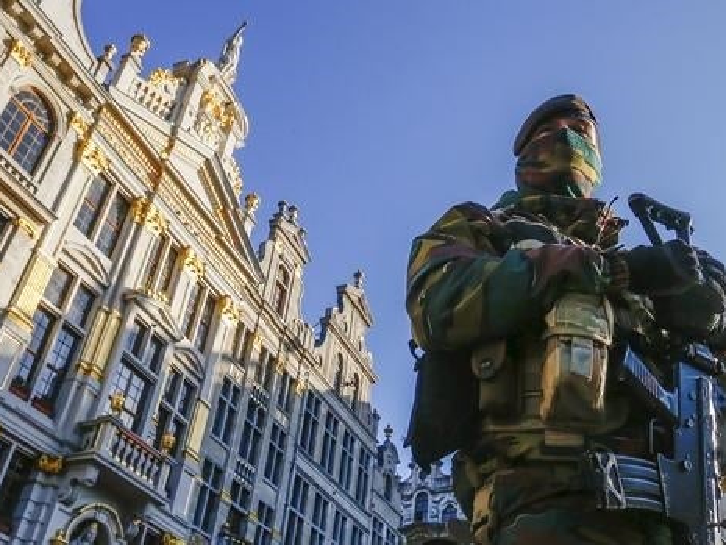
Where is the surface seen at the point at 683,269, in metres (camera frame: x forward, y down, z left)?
(2.21, -0.01, -1.04)

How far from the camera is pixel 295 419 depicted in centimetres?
2561

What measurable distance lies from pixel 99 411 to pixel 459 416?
1573cm

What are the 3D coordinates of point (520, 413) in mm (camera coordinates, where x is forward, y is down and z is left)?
(2348, 482, -541)

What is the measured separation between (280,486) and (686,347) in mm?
22768

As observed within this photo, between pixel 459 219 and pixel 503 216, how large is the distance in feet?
0.88

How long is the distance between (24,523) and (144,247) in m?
7.58

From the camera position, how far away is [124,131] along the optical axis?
19341 mm

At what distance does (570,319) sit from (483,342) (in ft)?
1.11

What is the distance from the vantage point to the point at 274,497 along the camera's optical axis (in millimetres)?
23412

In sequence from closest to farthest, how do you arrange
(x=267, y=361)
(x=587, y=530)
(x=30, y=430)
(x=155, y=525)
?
1. (x=587, y=530)
2. (x=30, y=430)
3. (x=155, y=525)
4. (x=267, y=361)

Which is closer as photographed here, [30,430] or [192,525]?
[30,430]

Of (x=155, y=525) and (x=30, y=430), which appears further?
(x=155, y=525)

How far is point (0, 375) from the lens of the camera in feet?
47.9

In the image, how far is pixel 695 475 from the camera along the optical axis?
2.13 meters

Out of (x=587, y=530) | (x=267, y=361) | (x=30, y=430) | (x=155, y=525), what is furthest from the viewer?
(x=267, y=361)

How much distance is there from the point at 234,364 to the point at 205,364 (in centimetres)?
174

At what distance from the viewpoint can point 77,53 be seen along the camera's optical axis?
727 inches

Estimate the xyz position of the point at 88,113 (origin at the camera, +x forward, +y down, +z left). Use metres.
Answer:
(18.16, -4.11, 7.08)

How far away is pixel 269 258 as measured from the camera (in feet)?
86.9

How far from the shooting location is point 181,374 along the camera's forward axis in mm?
19985

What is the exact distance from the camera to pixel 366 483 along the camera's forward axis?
98.2ft

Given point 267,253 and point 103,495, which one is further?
point 267,253
